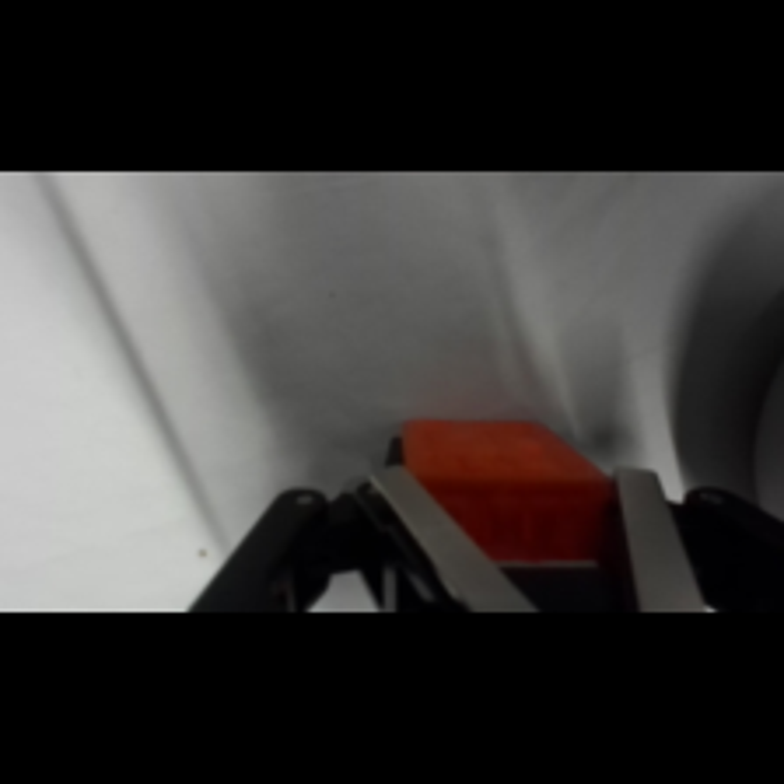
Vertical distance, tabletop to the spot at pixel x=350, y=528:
5.6 centimetres.
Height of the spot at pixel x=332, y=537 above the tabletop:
5.8 centimetres.
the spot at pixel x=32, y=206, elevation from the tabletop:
0.0 centimetres.
